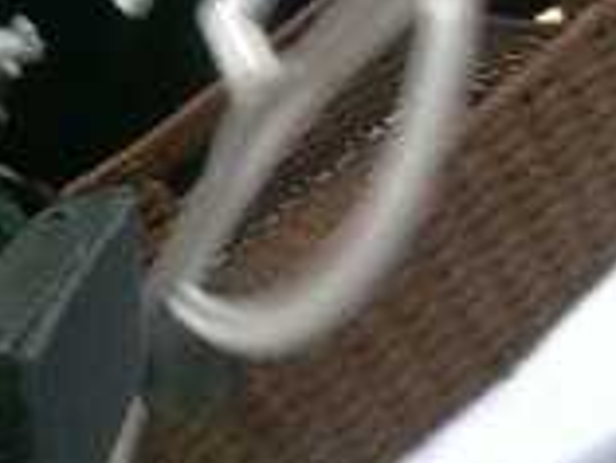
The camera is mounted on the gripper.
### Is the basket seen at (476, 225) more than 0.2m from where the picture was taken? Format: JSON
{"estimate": true}

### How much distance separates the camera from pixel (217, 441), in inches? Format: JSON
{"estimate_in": 13.9}

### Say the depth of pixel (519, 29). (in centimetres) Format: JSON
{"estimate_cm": 54.0}

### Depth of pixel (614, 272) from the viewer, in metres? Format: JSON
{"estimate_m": 0.422}

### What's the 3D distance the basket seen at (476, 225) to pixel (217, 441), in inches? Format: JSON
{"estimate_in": 5.7}

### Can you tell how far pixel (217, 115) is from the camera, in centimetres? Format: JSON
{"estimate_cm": 58.8}

